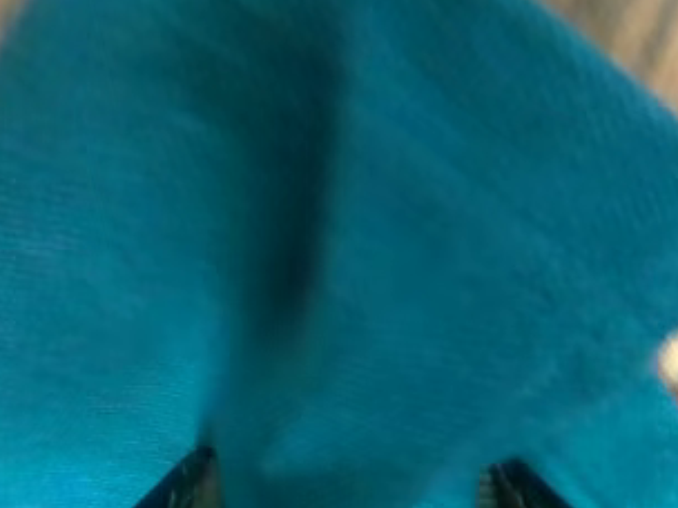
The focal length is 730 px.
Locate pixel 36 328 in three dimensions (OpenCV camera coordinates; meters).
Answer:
(-0.045, 0.011, 0.111)

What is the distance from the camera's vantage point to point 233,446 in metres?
0.109

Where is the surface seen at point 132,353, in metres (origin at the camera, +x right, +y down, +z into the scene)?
(-0.030, 0.015, 0.109)

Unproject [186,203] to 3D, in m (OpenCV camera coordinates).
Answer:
(-0.021, -0.007, 0.100)

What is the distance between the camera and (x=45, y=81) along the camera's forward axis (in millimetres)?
98

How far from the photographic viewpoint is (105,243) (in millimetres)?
104

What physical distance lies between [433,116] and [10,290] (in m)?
0.068

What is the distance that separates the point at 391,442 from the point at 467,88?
0.050 meters

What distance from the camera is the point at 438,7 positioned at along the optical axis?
0.084 metres

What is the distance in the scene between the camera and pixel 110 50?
0.095 meters

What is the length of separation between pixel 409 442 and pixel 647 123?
2.07 inches

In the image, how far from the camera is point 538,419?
98mm

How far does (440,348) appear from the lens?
0.318ft

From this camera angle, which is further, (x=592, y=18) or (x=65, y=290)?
(x=65, y=290)

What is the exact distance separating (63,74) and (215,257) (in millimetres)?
32

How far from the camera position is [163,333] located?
4.22 inches

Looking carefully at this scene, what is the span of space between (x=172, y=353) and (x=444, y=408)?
4.0 cm

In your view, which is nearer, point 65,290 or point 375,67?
point 375,67

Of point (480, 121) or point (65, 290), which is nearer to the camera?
point (480, 121)

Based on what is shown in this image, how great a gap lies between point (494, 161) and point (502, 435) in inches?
1.50

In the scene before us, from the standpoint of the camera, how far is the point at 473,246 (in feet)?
0.302
